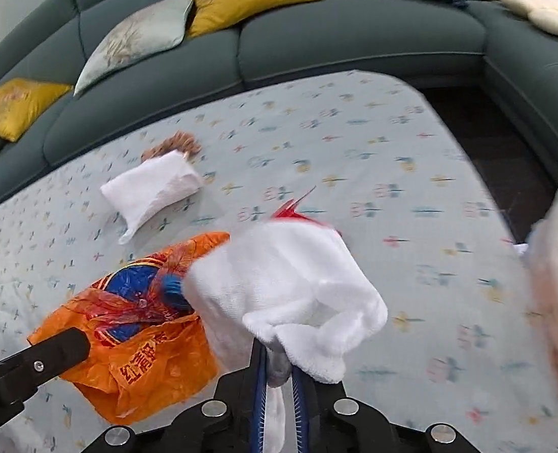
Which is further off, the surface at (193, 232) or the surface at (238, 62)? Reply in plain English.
As for the surface at (193, 232) and the surface at (238, 62), the farther away is the surface at (238, 62).
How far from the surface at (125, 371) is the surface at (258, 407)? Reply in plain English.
The actual distance between the surface at (258, 407) and the surface at (125, 371) is close to 9.7 cm.
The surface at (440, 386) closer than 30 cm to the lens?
Yes.
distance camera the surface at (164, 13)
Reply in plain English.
The surface at (164, 13) has a depth from the camera of 82.8 cm.
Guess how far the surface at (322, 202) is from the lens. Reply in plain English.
In this image, the depth of the surface at (322, 202) is roughly 26.4 cm.
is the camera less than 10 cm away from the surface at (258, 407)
Yes.
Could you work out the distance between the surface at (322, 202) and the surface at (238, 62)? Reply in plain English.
As the crow flies, the surface at (322, 202) to the surface at (238, 62) is 63.9 cm.
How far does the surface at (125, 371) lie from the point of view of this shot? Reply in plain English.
The range from the camera to the surface at (125, 371) is 13.5 cm.
